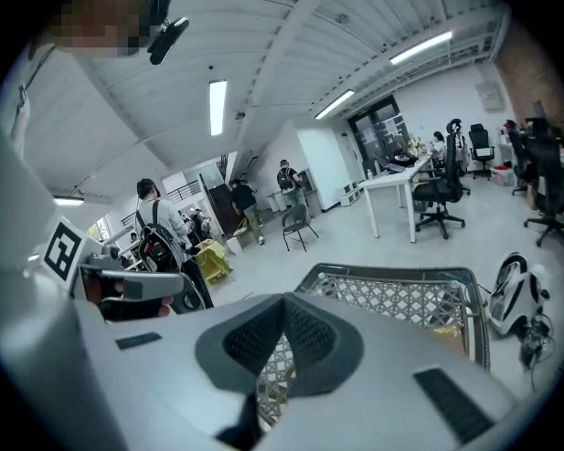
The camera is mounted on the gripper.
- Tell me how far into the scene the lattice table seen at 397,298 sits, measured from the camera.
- 0.31 metres.
